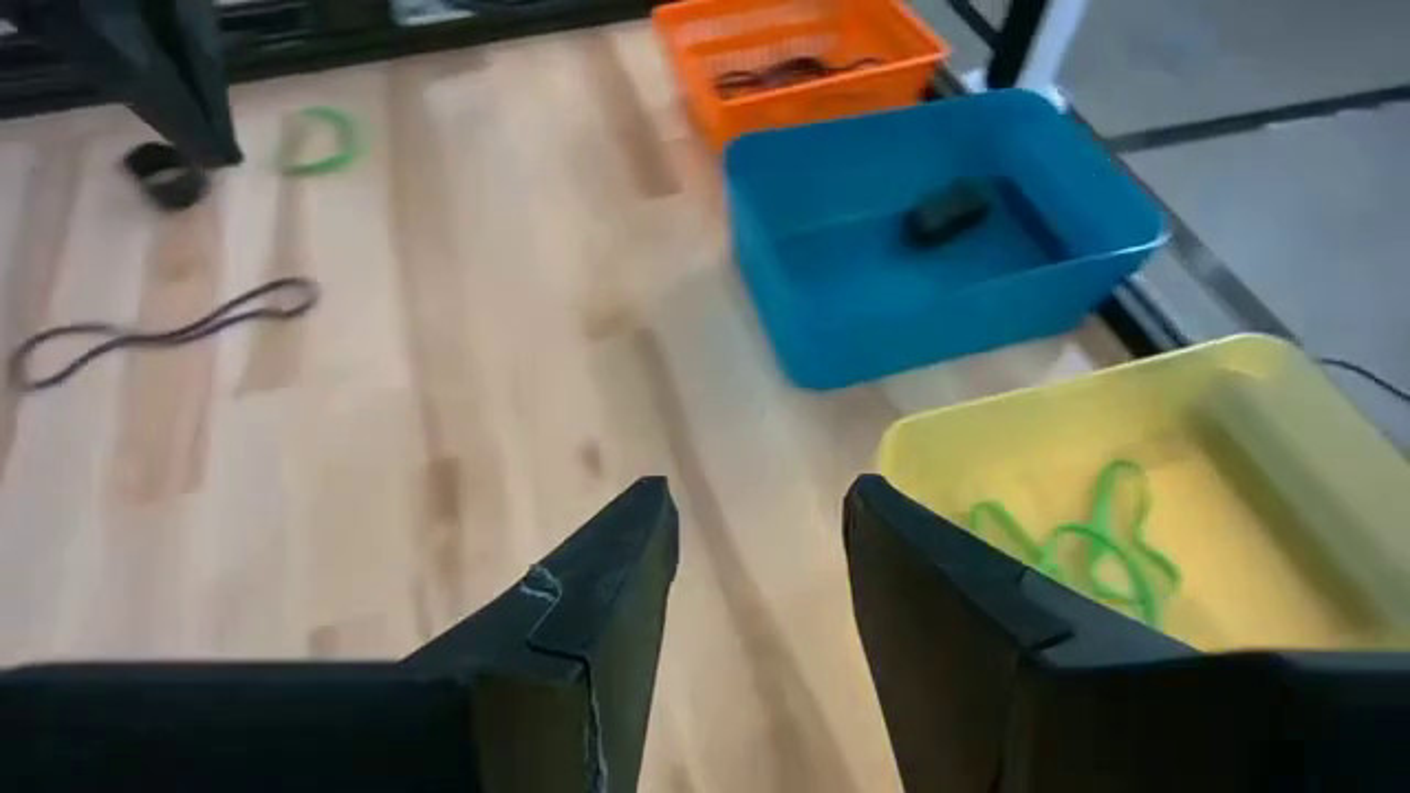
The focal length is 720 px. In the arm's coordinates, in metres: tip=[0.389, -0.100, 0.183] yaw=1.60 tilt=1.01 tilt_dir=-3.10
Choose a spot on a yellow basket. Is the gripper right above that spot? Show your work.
Yellow basket: at (1234, 476)
Where the gripper would land: (736, 756)
Gap right in the picture: about 0.225 m
Gap up in the picture: about 0.110 m
Picture right, in the arm's axes = (cos(yaw), sin(yaw)) = (cos(1.60), sin(1.60)) = (-0.029, 1.000)
Picture up, in the arm's axes = (-sin(yaw), cos(yaw)) = (-1.000, -0.029)
Move = gap right * picture right + gap up * picture up = 0.225 * (-0.029, 1.000) + 0.110 * (-1.000, -0.029) = (-0.117, 0.222) m
New position = tip + move = (0.389, -0.100) + (-0.117, 0.222) = (0.272, 0.122) m
Distance to move = sqrt((-0.117)^2 + 0.222^2) = 0.251 m
Lined up (within 0.02 m)? 0.251 >= 0.02, so no
